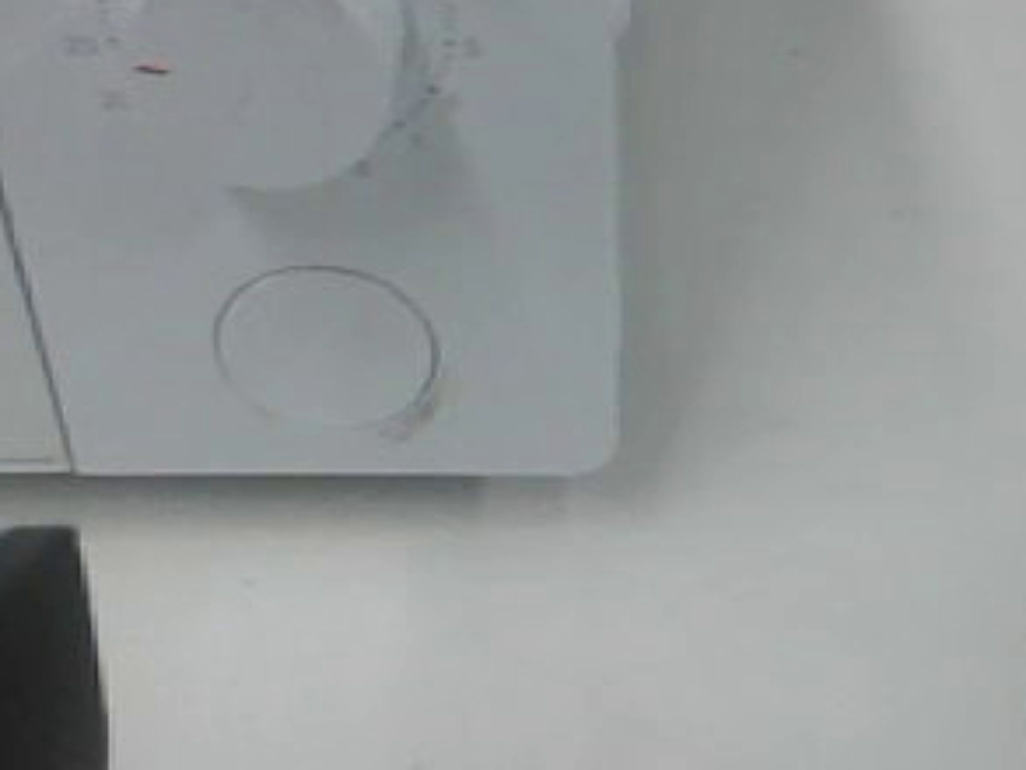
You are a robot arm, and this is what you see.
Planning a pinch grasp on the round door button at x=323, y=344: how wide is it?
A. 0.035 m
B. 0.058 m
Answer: A
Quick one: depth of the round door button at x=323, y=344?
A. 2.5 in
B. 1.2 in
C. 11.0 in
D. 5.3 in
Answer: C
